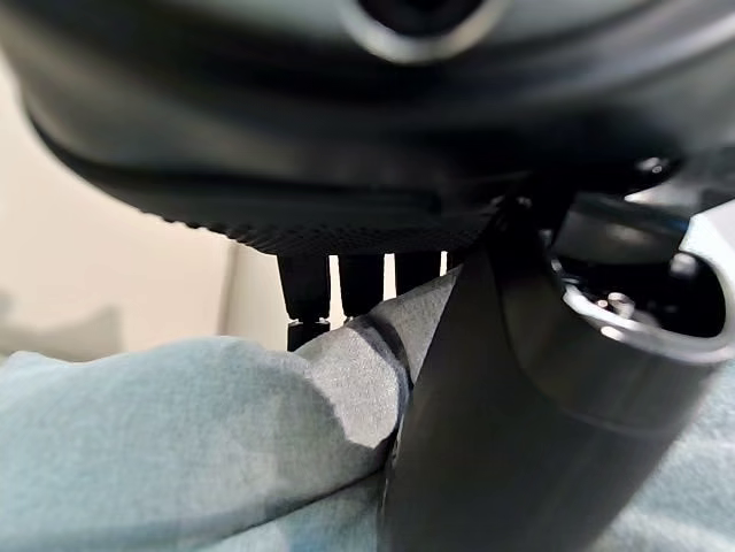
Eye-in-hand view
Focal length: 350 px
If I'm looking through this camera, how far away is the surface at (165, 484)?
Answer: 3.9 inches
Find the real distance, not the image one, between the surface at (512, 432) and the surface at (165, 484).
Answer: 3.7 inches
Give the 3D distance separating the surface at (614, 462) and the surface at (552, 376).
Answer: 0.9 inches
